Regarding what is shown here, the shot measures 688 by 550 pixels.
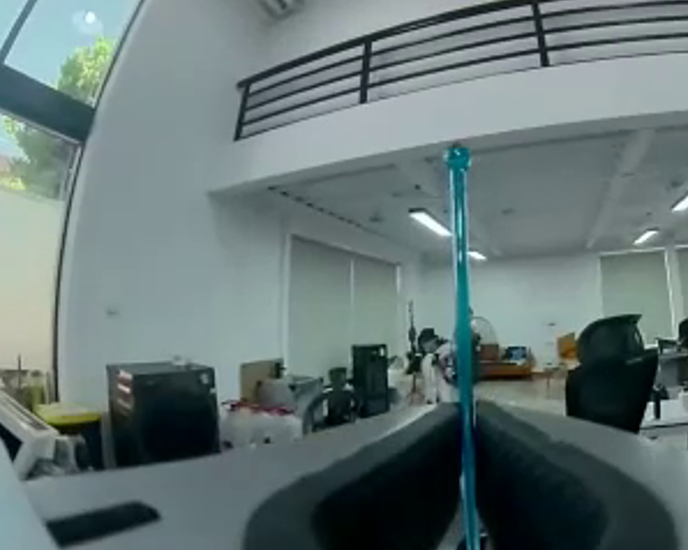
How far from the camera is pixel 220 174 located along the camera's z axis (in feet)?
11.139

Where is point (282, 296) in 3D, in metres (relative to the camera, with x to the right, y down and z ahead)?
(-0.712, 0.255, 4.250)

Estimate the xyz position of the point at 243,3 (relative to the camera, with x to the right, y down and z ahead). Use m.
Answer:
(-1.376, -3.009, 3.499)

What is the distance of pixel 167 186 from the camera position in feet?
10.214

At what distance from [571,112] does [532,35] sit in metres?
0.856

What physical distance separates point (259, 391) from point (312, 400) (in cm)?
56.1

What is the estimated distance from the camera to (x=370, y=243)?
5.783m

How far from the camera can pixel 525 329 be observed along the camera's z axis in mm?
5743

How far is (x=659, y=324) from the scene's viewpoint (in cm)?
427.8

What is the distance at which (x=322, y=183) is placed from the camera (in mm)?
3774

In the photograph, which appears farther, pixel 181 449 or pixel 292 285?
pixel 292 285

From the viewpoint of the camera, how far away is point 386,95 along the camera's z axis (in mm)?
2671

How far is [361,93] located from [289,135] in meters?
0.695

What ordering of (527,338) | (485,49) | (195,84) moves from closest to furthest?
1. (485,49)
2. (195,84)
3. (527,338)

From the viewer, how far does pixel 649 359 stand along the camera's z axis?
2.982 feet

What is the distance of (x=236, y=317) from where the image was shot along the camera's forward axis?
3.749 metres

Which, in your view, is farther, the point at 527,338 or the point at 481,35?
the point at 527,338

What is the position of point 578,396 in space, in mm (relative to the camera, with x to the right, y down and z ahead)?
(711, 416, 916)

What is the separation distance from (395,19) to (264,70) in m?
1.616

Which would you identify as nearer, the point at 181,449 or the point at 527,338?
the point at 181,449

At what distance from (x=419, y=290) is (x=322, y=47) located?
15.100ft

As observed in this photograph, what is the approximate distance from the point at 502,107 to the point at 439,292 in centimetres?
480.3

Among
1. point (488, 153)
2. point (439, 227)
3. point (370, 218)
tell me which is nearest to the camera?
point (488, 153)
